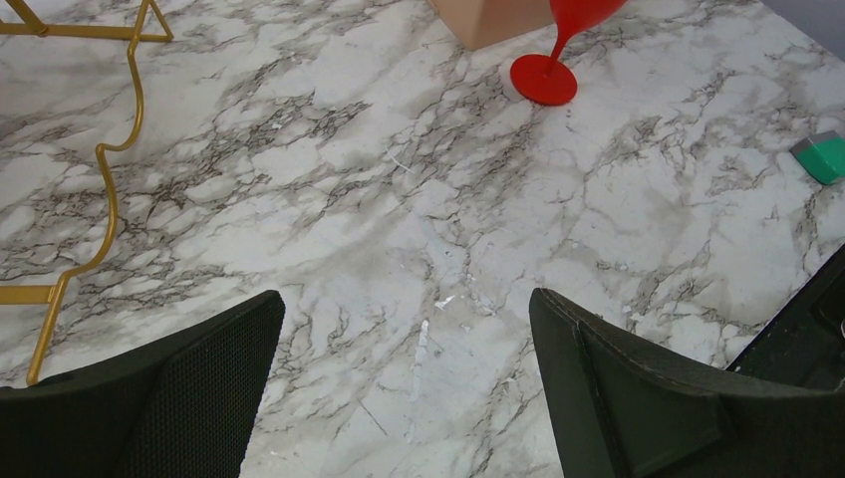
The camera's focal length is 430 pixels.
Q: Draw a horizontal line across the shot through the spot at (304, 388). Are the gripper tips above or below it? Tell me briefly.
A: In the shot, the gripper tips are above the spot at (304, 388).
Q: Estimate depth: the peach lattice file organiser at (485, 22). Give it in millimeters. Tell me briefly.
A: 443 millimetres.
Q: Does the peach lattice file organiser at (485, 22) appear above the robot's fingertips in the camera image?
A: Yes.
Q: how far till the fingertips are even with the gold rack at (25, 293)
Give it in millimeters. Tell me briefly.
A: Roughly 67 millimetres ahead of the tips.
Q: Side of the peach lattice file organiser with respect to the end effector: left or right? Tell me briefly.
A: Right, as far as I can tell.
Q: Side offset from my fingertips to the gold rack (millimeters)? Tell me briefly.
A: Something like 240 millimetres to the left.
